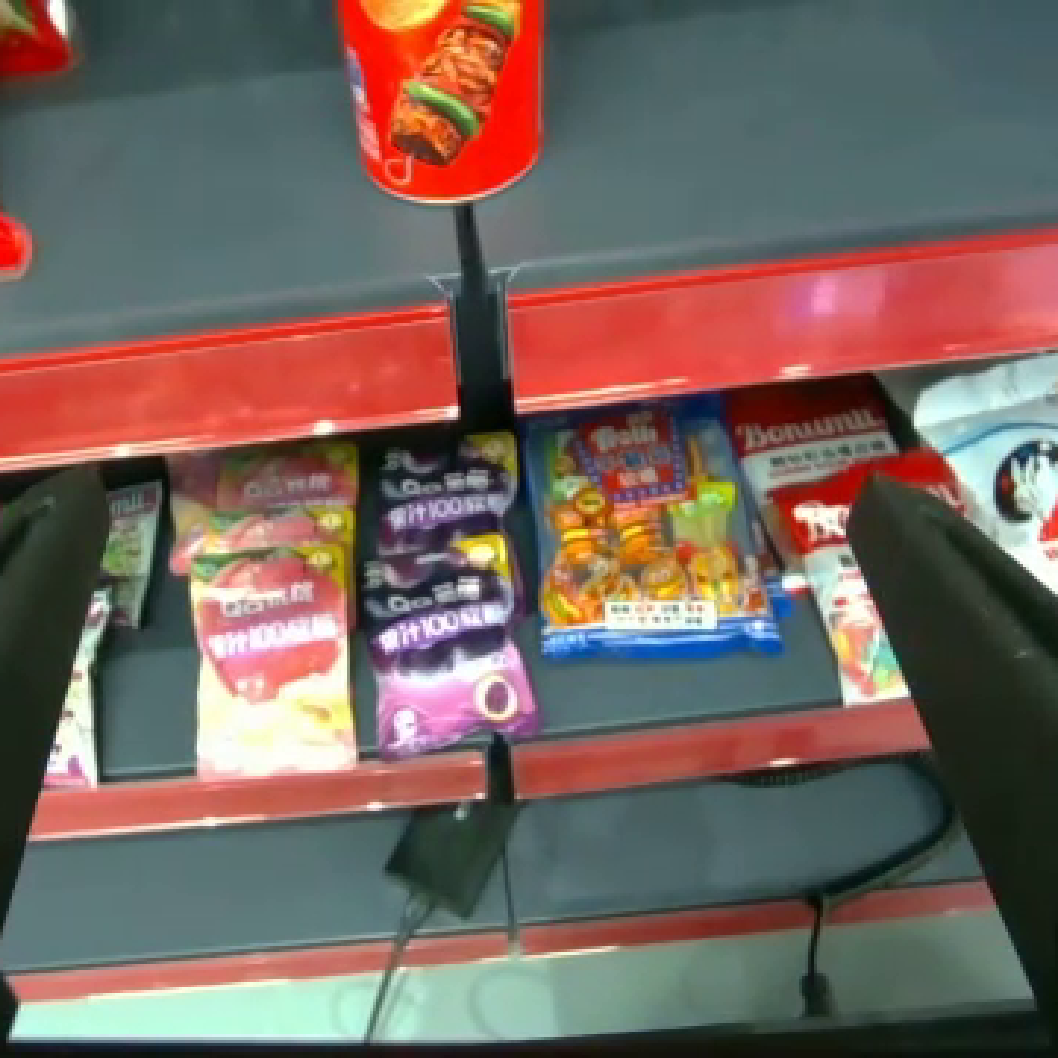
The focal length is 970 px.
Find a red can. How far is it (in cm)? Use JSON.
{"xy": [445, 57], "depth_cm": 29.3}
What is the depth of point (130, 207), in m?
0.353
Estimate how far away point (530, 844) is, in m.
1.004
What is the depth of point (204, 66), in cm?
40.1
